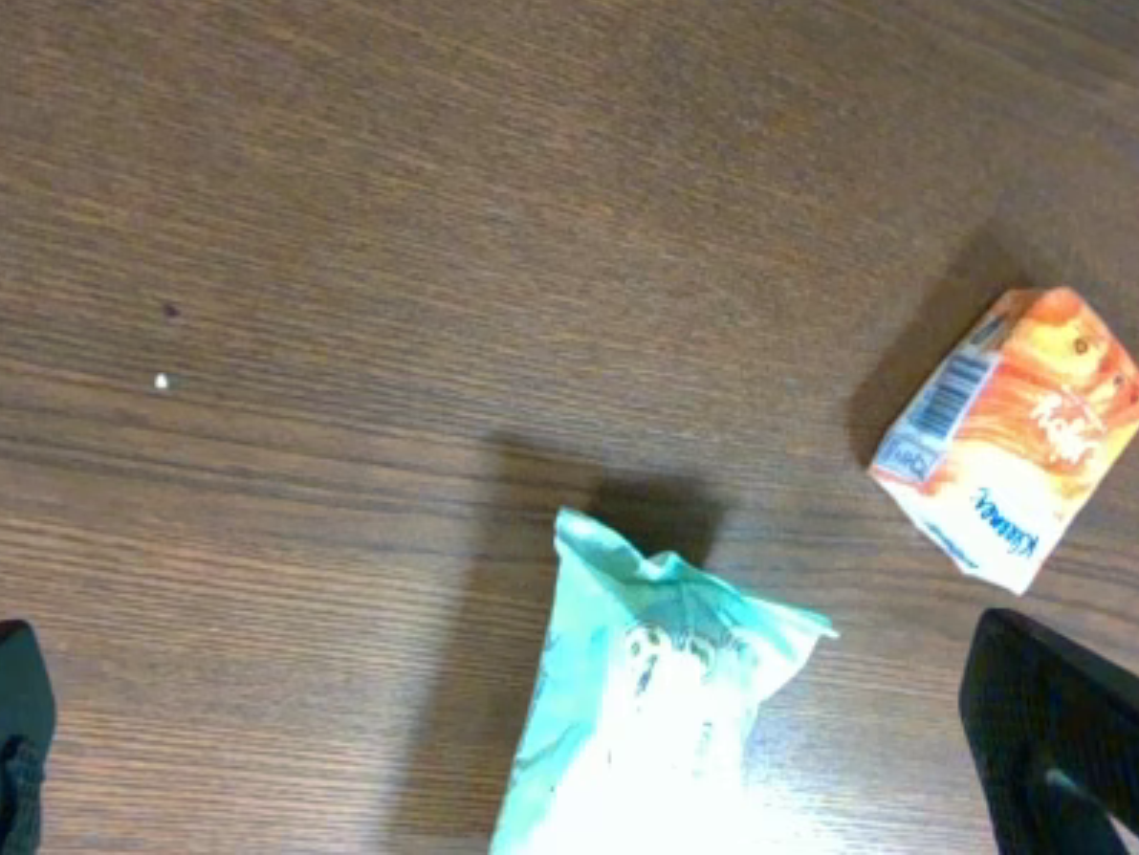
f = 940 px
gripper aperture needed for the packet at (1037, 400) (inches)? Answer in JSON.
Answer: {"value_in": 2.2}
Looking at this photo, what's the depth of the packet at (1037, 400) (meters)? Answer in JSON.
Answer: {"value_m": 0.260}
